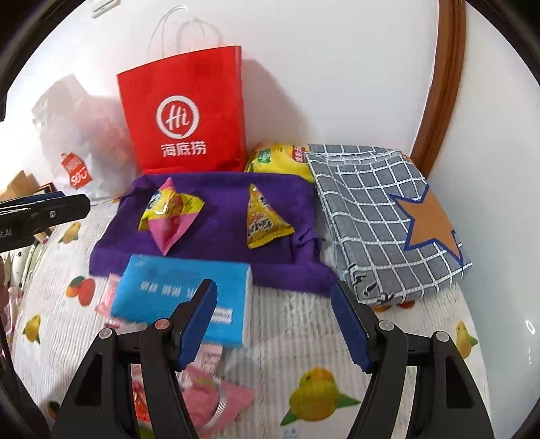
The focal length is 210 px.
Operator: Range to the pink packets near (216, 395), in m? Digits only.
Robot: 0.126
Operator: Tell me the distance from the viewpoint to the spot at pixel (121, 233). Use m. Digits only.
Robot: 0.282
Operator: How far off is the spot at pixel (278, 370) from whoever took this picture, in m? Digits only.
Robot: 0.186
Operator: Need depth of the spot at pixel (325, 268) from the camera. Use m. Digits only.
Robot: 0.253
